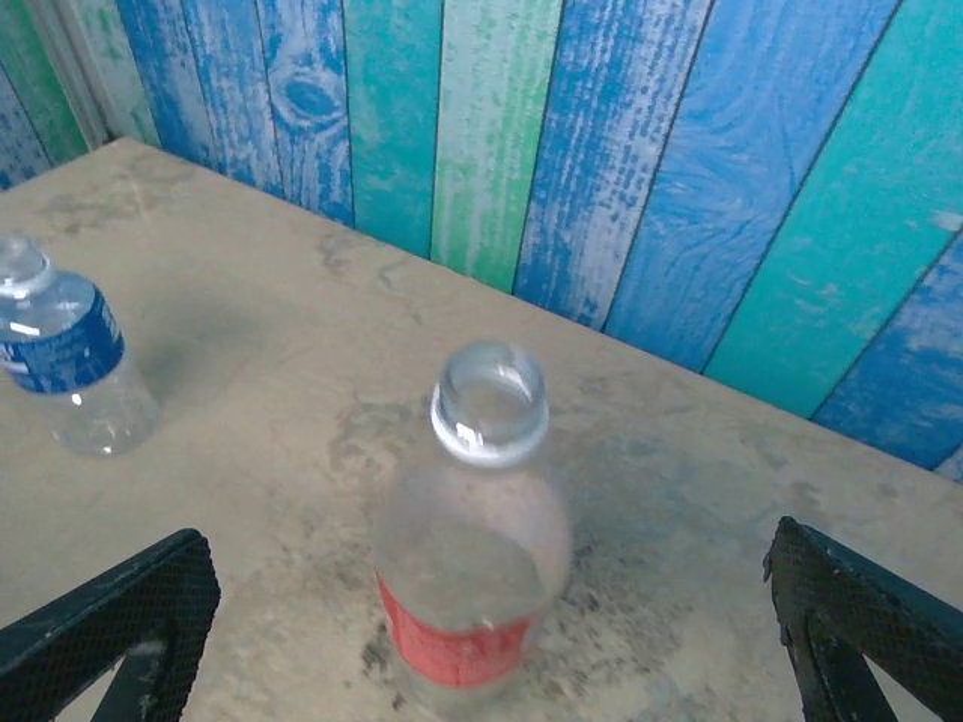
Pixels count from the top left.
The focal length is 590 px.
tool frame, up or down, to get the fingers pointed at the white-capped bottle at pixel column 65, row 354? The gripper should go down.
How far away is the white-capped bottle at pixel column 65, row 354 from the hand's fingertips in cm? It measures 34 cm.
